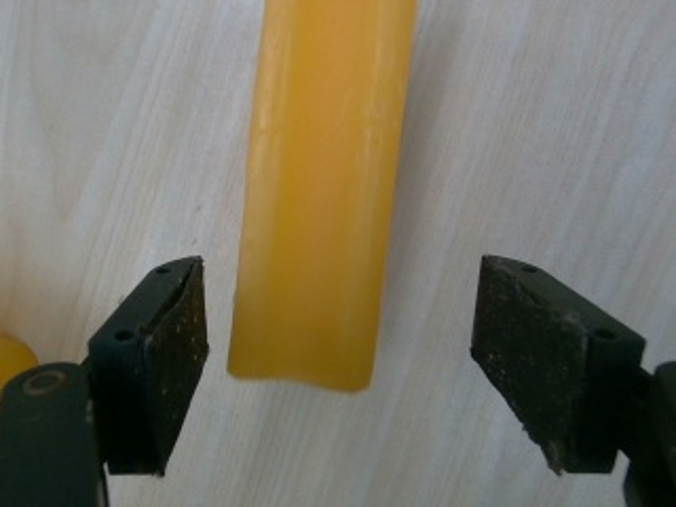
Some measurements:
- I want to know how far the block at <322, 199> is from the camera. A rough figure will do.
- 12 cm
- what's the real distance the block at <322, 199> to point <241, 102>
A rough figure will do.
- 6 cm
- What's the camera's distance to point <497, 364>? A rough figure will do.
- 9 cm
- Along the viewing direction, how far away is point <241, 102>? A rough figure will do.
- 16 cm
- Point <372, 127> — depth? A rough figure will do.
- 12 cm
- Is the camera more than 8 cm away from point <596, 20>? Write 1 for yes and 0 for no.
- 1
